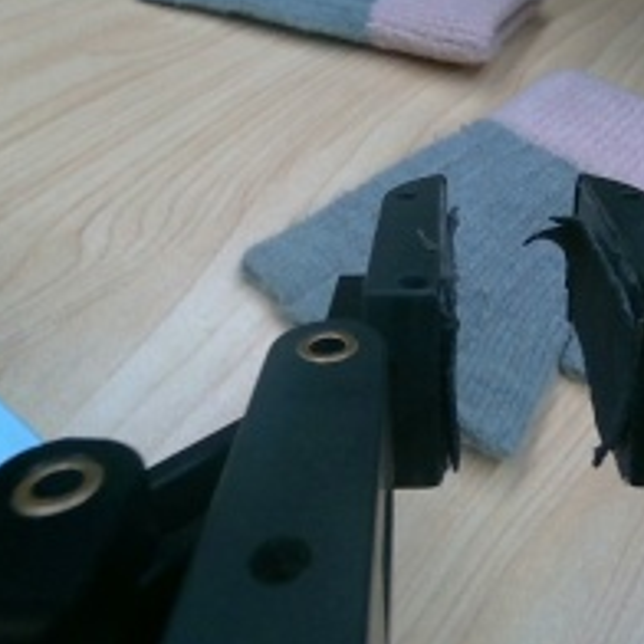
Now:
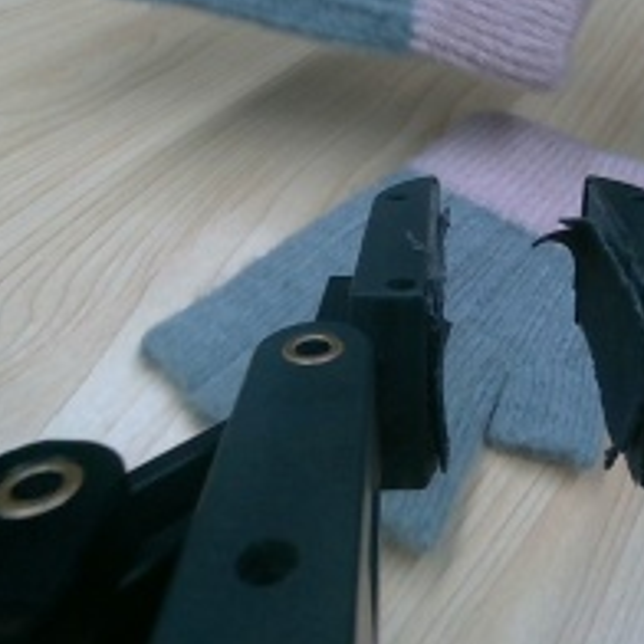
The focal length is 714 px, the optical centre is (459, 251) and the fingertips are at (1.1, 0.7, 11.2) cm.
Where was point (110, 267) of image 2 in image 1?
[210, 193]
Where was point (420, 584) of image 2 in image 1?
[496, 489]
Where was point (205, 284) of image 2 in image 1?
[299, 211]
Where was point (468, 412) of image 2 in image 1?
[542, 342]
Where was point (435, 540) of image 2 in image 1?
[514, 449]
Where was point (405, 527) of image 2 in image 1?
[488, 434]
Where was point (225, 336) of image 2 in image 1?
[319, 258]
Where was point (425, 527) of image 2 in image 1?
[506, 435]
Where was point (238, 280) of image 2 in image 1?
[330, 210]
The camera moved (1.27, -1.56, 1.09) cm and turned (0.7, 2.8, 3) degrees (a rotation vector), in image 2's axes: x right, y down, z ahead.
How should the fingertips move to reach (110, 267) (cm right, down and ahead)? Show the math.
Match in image 1: (210, 193)
Lens distortion: small
With the camera's turn undone = (210, 193) rotated by (-0.7, -2.8, -3) degrees = (168, 215)
Parallax in x = 168 - 110 = 58 px
Pixels from centre = 168 - 459 = -291 px
Depth = (focal length × move right - pixels from centre × move ahead) / parallax = (714 × 1.27 - (-291) × 1.09) / 58 = (906.78 - (-317.19)) / 58 = 1223.97 / 58 = 21.1 cm
Right of the camera = (x - centre x) × depth / focal length = (110 - 459) × 21.1 / 714 = -10.3 cm
Down from the camera = (y - centre y) × depth / focal length = (267 - 251) × 21.1 / 714 = 0.5 cm
Offset = (right, down, depth) - fingertips = (-10.3, 0.5, 21.1) - (1.1, 0.7, 11.2) = (-11.4, -0.2, 9.9) cm
Is that point where the fingertips would close? no
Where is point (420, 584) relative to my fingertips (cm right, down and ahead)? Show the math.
Match in image 1: (496, 489)
Lens distortion: small
With the camera's turn undone = (496, 489) rotated by (-0.7, -2.8, -3) degrees = (474, 497)
Parallax in y = 497 - 584 = -87 px
Pixels from centre = 497 - 251 = 246 px
Depth = (focal length × move down - pixels from centre × move ahead) / parallax = (714 × (-1.56) - 246 × 1.09) / (-87) = (-1113.84 - 268.14) / (-87) = -1381.98 / (-87) = 15.9 cm
Right of the camera = (x - centre x) × depth / focal length = (420 - 459) × 15.9 / 714 = -0.9 cm
Down from the camera = (y - centre y) × depth / focal length = (584 - 251) × 15.9 / 714 = 7.4 cm
Offset = (right, down, depth) - fingertips = (-0.9, 7.4, 15.9) - (1.1, 0.7, 11.2) = (-2.0, 6.7, 4.7) cm
Is that point where the fingertips would close? no
